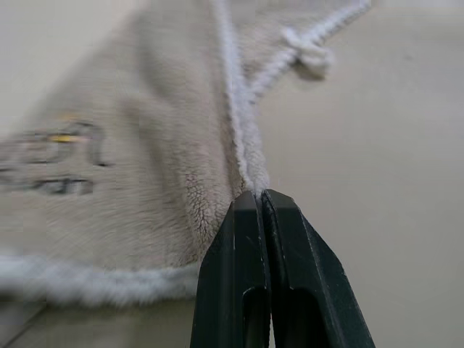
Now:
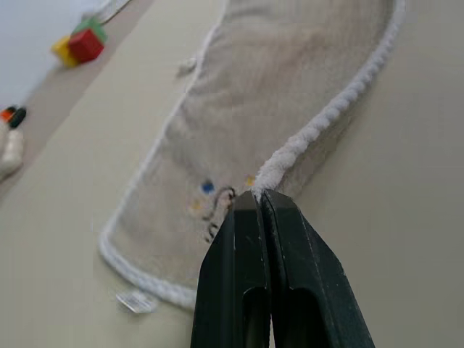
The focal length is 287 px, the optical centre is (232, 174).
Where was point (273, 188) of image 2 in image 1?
moved
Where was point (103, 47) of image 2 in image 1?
out of view
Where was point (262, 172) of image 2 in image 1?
moved
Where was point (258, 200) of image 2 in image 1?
on the gripper
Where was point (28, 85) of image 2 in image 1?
out of view
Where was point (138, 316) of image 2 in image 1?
out of view
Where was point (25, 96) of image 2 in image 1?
out of view
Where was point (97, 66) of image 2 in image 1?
out of view
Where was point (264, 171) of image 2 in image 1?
moved
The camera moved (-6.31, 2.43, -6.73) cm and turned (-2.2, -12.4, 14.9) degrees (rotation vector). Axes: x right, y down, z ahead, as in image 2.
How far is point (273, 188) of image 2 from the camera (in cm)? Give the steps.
Same point in image 1: it moved, so can't triangulate
Estimated depth ≈ 10.2 cm
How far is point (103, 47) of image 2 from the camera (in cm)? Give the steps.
Same point in image 1: out of view, so can't triangulate
Estimated depth ≈ 50.9 cm
